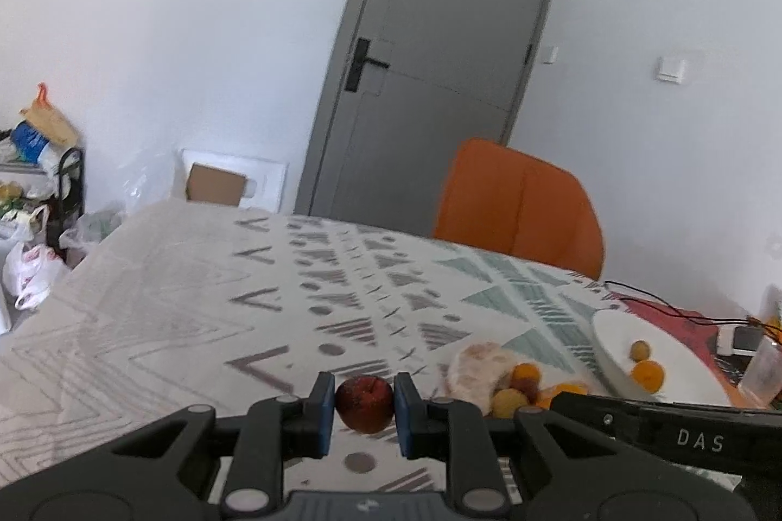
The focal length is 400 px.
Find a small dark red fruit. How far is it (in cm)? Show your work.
Location: (365, 402)
Endpoints: (364, 375), (364, 433)
Size in pixels = 433 − 375 = 58 px
Actual size ≈ 2.0 cm
Depth = focal length × actual size ÷ size in pixels = 400 × 2.0 ÷ 58 = 13.8 cm
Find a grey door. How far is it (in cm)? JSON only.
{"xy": [425, 60], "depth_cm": 150.6}
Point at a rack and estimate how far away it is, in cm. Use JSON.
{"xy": [75, 186], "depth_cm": 138.7}
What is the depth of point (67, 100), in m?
1.245
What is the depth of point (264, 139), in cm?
156.4
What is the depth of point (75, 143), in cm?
128.1
